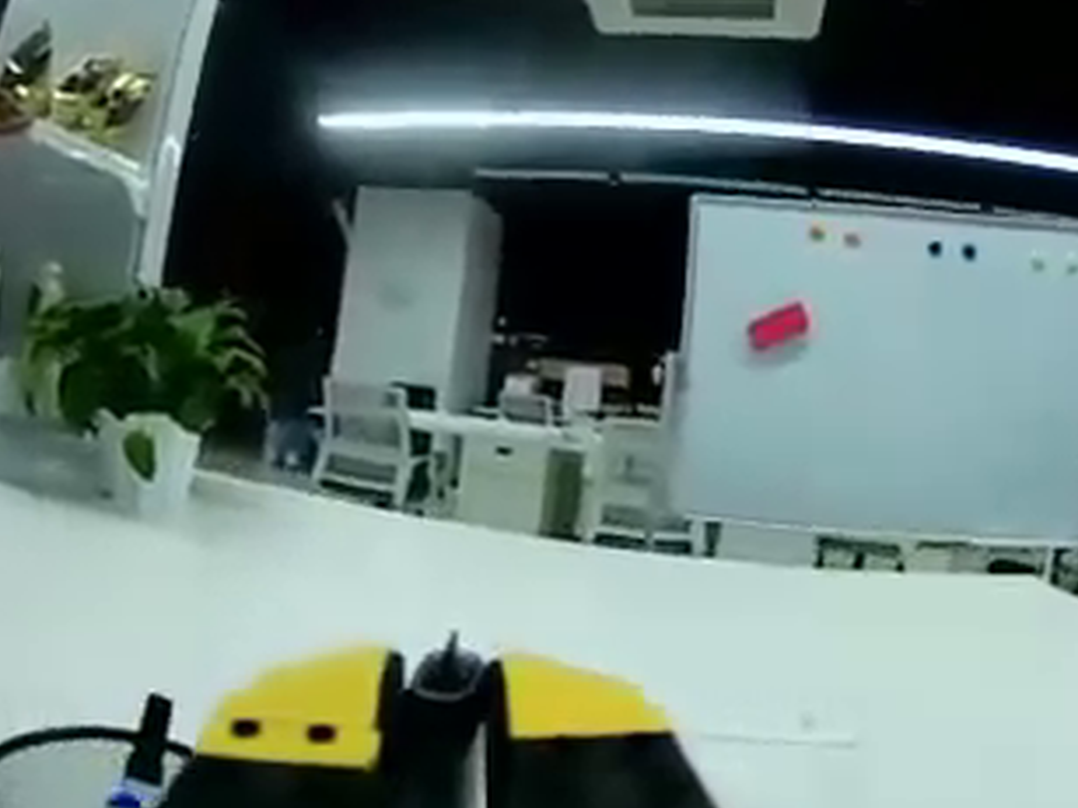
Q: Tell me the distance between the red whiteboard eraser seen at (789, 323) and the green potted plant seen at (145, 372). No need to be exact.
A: Around 1.04 meters.
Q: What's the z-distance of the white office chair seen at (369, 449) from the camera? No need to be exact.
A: Around 3.40 meters.
